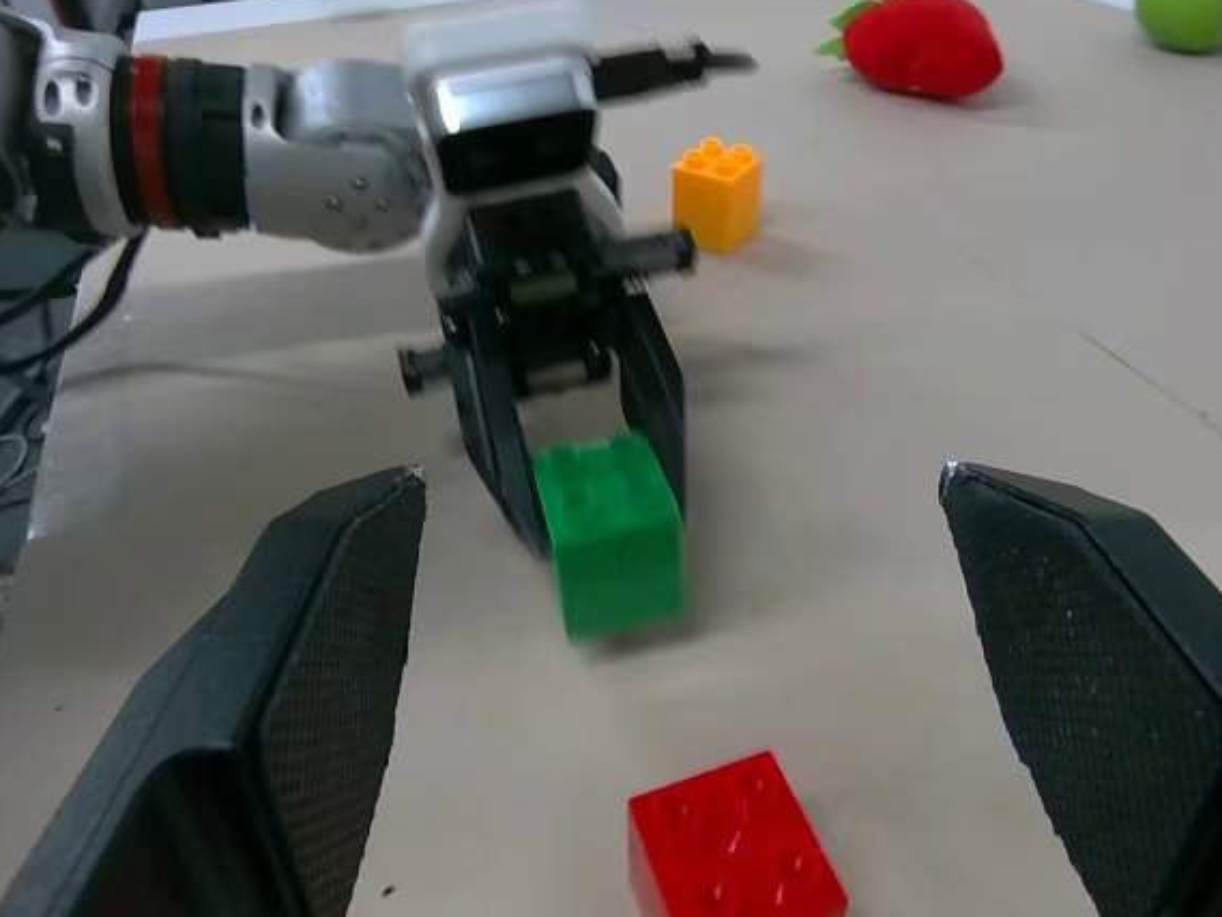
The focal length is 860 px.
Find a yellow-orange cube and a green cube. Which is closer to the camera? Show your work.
Yellow-orange cube: pixel (716, 181), depth ≈ 37.2 cm
Green cube: pixel (611, 510), depth ≈ 20.9 cm
Compare the depths: 20.9 < 37.2
Answer: green cube
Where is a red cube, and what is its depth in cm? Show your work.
Location: (722, 840)
Endpoints: (630, 834), (815, 834)
Apparent size = 815 − 630 = 185 px
True size ≈ 3.3 cm
Distance from the camera = focal length × true size ÷ apparent size = 860 × 3.3 ÷ 185 = 15.3 cm
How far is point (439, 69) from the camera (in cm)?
22.0
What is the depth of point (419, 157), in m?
0.30
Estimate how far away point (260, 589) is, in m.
0.07
